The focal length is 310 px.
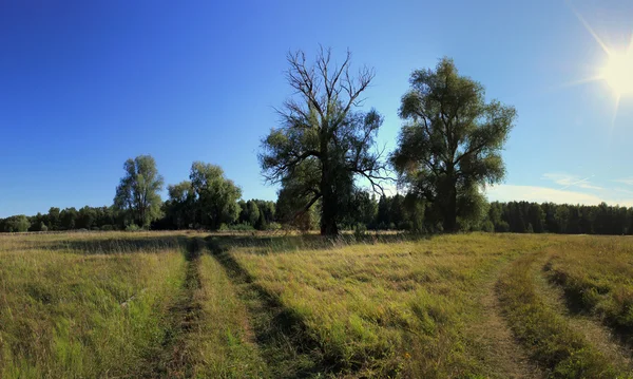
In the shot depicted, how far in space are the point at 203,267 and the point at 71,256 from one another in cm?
688

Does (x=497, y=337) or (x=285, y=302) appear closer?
(x=497, y=337)

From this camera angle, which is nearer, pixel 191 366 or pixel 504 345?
pixel 191 366

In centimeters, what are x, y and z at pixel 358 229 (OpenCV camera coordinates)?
(407, 391, 2988)

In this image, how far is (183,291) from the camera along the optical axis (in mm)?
8758

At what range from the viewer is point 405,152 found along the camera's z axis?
3450 centimetres

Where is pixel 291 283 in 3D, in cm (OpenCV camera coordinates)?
(-70, 265, 865)

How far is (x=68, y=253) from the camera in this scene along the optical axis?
49.7 ft

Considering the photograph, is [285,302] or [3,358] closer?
[3,358]

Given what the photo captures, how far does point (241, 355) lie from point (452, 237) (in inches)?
936

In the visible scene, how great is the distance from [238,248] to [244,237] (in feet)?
45.9

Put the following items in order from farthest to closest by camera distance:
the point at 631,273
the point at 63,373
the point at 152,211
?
the point at 152,211, the point at 631,273, the point at 63,373

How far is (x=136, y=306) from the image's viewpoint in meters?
6.74

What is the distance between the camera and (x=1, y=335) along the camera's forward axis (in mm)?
5203

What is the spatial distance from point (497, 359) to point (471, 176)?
31.5m

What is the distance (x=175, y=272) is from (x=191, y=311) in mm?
5300

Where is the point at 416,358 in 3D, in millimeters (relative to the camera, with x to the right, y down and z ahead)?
(1428, 2419, 4387)

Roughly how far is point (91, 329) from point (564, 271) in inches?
507

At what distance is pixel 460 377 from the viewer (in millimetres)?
4098

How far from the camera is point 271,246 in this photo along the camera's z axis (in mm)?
19672

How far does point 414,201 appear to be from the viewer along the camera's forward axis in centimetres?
3459

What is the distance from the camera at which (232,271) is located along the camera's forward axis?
11781mm

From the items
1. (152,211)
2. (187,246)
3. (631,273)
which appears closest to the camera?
(631,273)
